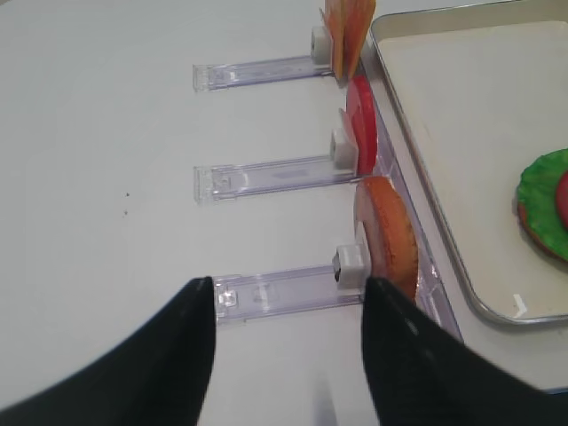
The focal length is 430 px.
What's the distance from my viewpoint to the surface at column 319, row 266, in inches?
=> 13.6
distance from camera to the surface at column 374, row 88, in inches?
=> 18.2
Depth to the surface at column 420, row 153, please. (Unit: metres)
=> 0.396
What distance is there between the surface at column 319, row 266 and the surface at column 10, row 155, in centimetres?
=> 32.3
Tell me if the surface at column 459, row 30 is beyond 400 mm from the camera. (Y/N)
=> Y
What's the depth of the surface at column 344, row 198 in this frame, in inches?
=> 15.1
